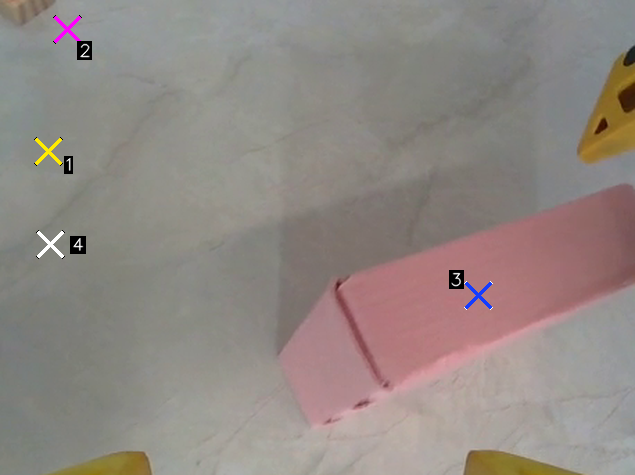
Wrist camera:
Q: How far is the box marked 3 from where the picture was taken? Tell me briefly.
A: Looks like 19.8 cm.
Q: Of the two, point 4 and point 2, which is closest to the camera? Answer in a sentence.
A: I'd say point 4.
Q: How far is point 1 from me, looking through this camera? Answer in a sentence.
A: I'd estimate 29.3 cm.
